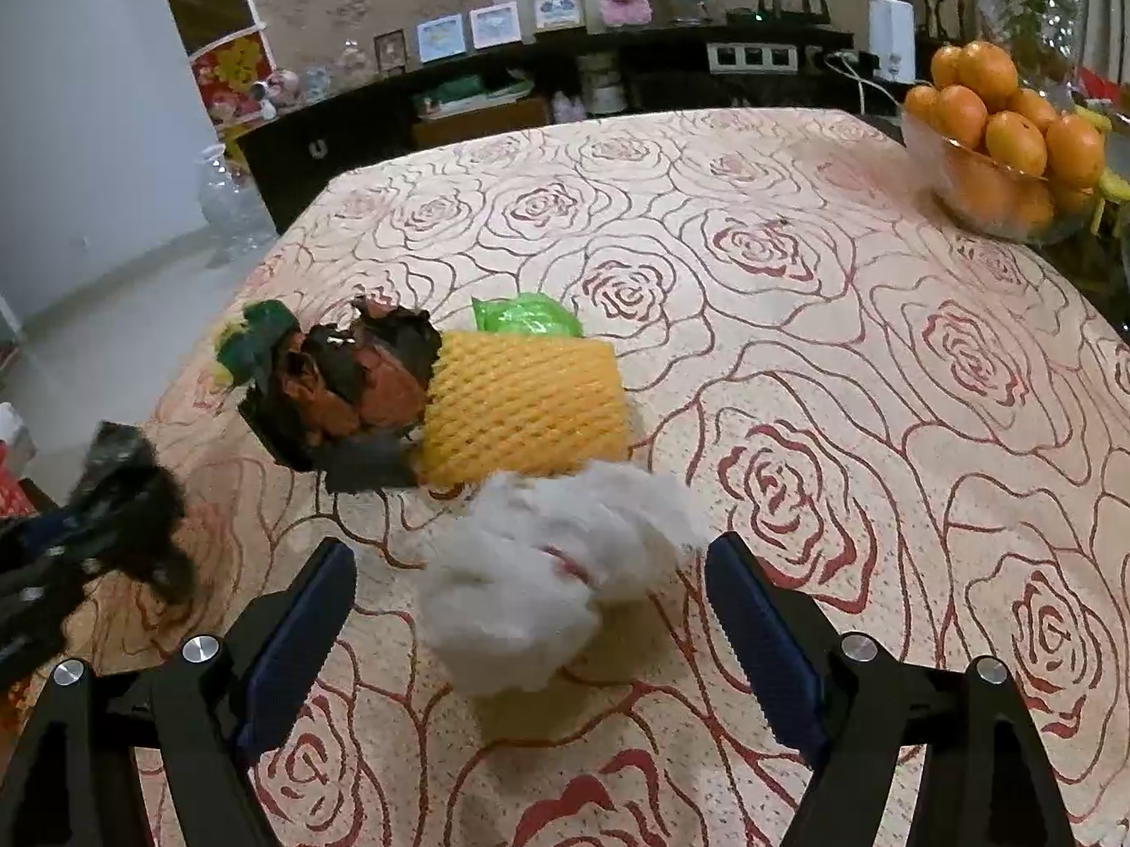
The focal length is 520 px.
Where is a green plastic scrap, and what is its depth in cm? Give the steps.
Position in the image: (523, 317)
Edges: (472, 311), (575, 315)
Apparent size = √((575 − 472)² + (315 − 311)²) = 103 px
True size ≈ 4.9 cm
Depth = focal length × true size / apparent size = 520 × 4.9 / 103 = 24.7 cm
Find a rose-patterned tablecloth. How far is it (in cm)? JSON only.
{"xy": [829, 360], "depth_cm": 20.9}
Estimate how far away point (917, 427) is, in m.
0.17
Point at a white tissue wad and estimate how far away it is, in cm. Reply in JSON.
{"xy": [543, 573], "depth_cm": 12.7}
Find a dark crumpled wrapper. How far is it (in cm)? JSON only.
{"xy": [349, 385], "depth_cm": 18.9}
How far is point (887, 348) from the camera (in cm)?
20.6
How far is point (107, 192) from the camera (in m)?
1.67
